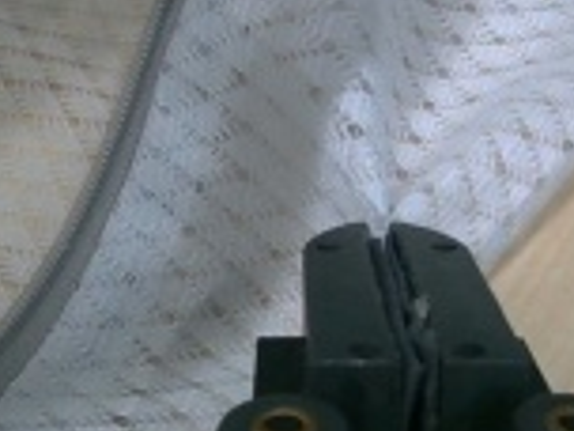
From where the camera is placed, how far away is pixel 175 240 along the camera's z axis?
0.355ft

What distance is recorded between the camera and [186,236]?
0.11 metres

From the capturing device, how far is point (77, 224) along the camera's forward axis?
0.357 feet

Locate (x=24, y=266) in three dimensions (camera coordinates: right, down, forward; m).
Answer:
(-0.033, 0.007, 0.105)

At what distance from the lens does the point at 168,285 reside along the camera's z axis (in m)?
0.10

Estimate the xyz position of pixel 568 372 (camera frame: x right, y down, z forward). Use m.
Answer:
(0.040, 0.022, 0.114)

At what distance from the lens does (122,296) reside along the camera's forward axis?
0.340 ft

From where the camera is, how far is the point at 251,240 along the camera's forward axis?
0.11m

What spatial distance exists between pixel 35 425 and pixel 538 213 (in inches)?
2.75

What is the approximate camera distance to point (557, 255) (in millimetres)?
119

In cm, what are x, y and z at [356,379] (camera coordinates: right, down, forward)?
(0.6, 1.5, 7.3)

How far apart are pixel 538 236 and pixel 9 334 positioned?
7.0cm

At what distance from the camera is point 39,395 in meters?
0.10

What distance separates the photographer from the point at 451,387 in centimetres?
7.2
